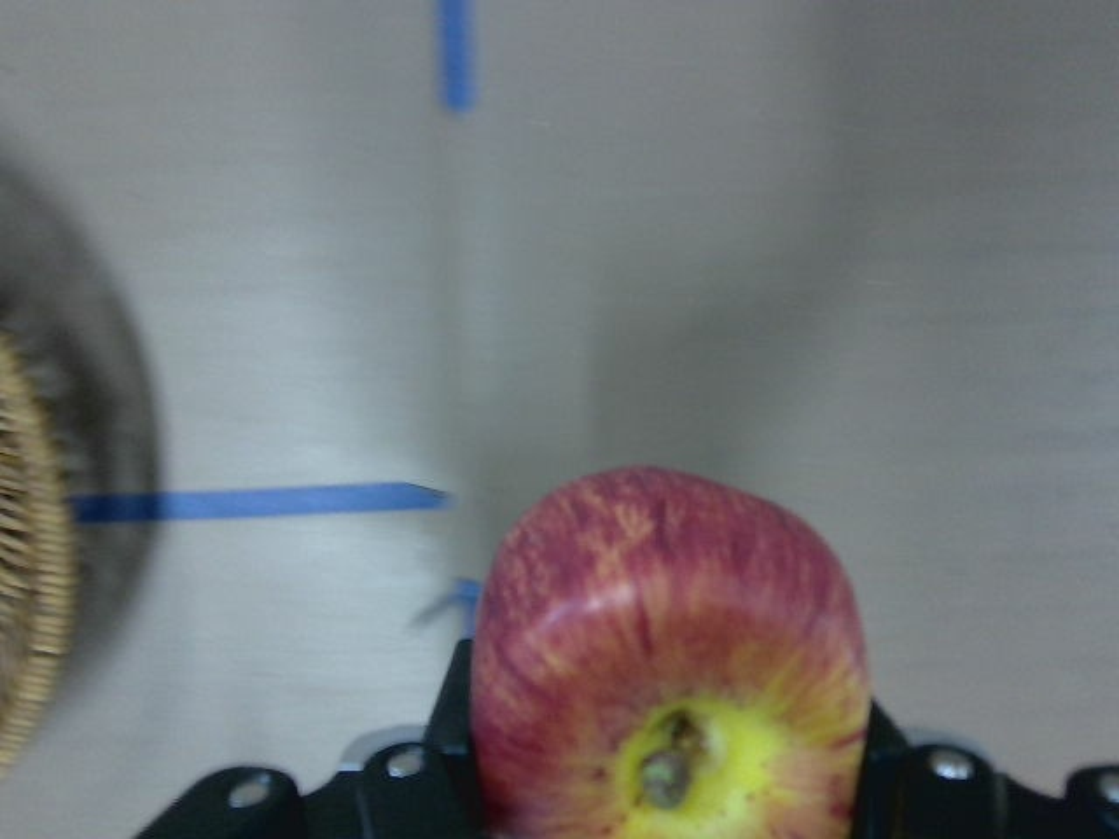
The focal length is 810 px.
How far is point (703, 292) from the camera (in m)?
0.248
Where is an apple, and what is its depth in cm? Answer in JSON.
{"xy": [670, 686], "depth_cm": 11.5}
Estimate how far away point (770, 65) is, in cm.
23.4
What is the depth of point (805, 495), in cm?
26.1
